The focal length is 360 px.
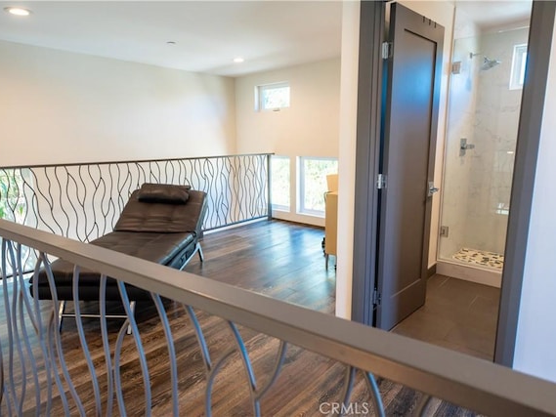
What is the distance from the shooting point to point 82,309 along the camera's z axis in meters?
2.90

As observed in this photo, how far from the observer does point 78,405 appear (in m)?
1.14

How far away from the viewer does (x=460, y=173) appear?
3.78 m

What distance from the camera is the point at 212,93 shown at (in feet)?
19.6

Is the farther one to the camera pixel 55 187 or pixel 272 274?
pixel 55 187

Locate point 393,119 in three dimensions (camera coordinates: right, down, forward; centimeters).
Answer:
(70, -54, 219)

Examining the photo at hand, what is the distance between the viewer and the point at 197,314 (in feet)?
9.34

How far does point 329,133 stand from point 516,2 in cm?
254

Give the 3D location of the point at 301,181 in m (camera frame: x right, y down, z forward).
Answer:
(0.37, -0.44, 5.77)

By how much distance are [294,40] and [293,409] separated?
356 cm

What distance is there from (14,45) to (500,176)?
5.39 metres

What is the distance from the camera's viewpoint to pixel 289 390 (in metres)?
1.96

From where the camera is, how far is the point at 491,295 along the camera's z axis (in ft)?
10.2

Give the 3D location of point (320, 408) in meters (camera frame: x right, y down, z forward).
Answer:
(0.22, 1.01, 1.82)

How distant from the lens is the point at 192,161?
226 inches

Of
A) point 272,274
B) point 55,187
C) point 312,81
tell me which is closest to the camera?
point 272,274

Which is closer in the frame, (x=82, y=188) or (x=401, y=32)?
(x=401, y=32)

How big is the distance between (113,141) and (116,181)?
543 millimetres

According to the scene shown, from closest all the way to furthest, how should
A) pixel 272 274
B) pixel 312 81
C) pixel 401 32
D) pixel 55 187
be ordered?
pixel 401 32
pixel 272 274
pixel 55 187
pixel 312 81

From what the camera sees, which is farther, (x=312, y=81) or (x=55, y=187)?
(x=312, y=81)

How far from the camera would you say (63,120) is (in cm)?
432

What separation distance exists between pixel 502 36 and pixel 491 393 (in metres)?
4.22

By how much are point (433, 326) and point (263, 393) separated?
236 centimetres
